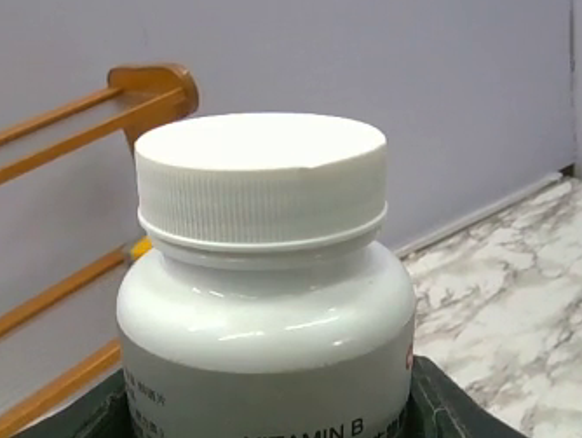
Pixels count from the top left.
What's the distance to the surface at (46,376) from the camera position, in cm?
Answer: 47.8 centimeters
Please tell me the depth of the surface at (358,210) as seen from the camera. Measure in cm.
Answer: 9.6 centimeters
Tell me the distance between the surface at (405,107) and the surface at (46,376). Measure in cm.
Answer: 49.9 centimeters
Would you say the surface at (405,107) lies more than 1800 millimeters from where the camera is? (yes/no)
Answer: No
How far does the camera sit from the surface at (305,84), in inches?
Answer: 28.4 inches
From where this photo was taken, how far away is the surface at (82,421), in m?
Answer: 0.101 meters
